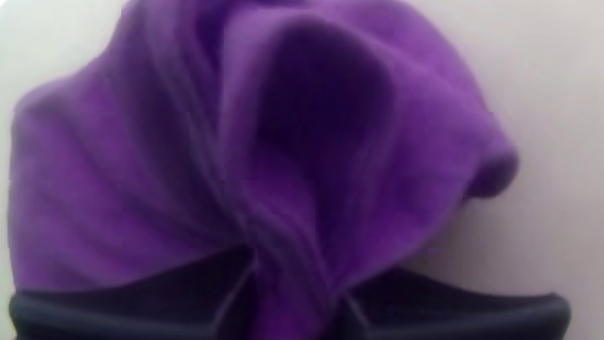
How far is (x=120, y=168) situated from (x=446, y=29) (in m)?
0.132

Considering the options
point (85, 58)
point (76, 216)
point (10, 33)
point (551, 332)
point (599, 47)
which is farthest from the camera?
point (10, 33)

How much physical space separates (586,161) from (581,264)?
3.4cm

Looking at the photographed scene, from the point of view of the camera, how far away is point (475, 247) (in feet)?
0.354

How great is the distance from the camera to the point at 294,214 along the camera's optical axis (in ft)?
0.285

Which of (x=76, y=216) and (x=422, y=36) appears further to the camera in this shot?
(x=76, y=216)

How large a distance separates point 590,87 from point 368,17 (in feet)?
0.270

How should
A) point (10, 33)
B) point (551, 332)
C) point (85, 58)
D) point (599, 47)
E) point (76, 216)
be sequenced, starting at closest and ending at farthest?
point (551, 332) → point (599, 47) → point (76, 216) → point (85, 58) → point (10, 33)

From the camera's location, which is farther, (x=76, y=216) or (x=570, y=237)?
(x=76, y=216)

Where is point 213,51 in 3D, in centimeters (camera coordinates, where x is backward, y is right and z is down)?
(-9.6, -2.5, -3.3)

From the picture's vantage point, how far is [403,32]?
10.6cm

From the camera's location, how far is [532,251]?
0.327 ft

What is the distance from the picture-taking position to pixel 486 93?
11.1cm

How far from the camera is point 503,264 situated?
0.103 m

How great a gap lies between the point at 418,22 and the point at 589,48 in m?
0.067

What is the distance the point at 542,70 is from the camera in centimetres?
10.3

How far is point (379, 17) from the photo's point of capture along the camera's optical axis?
0.107 metres

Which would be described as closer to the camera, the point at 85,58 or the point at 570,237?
the point at 570,237

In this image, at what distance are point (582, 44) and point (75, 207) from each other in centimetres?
20.6

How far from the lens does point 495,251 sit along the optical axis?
0.105 metres

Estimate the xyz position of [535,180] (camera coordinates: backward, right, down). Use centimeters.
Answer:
(-10.2, 7.6, 0.4)

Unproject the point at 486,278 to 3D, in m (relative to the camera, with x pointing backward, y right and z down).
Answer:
(-0.105, 0.060, 0.036)

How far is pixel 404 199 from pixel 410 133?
0.054ft
